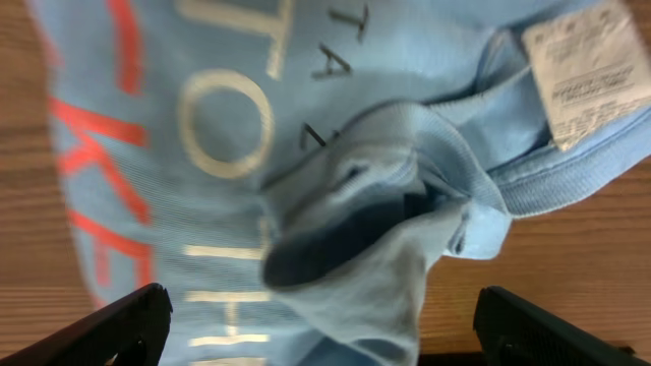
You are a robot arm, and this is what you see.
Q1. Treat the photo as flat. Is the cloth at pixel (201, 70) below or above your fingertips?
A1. above

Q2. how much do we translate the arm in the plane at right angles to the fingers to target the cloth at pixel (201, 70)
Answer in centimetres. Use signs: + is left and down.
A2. +6, -6

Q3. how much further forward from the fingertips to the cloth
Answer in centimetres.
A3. 8

